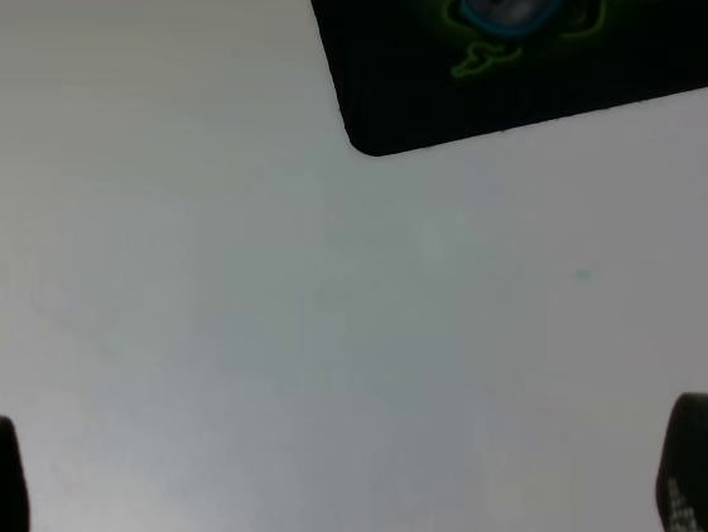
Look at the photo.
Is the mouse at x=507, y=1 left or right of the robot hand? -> The answer is right.
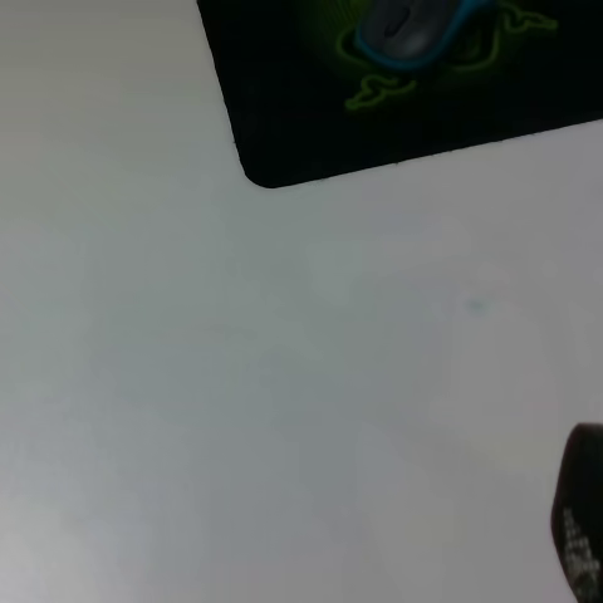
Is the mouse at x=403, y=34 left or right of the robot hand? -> The answer is right.
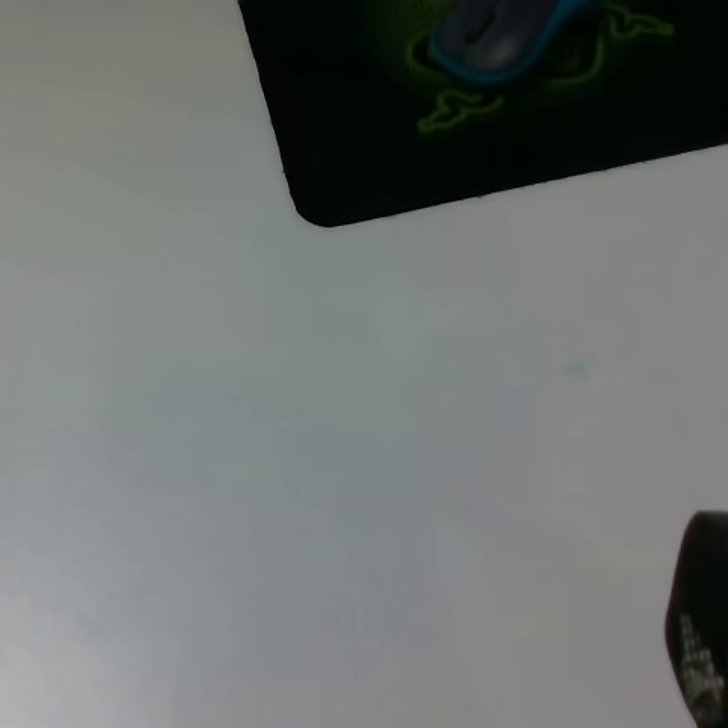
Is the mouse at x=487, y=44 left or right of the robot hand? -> The answer is right.
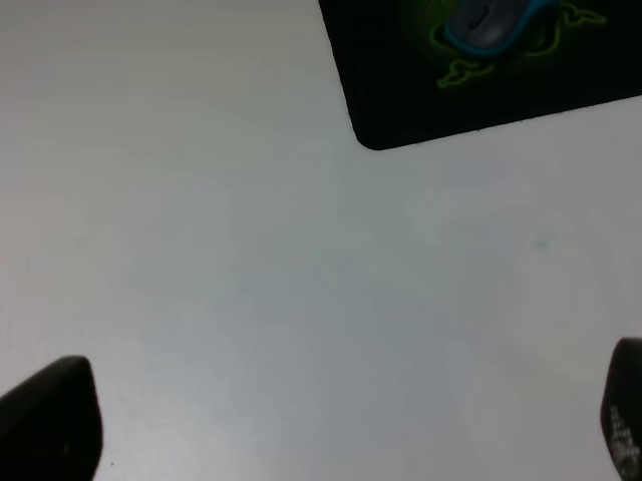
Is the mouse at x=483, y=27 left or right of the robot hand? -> The answer is right.
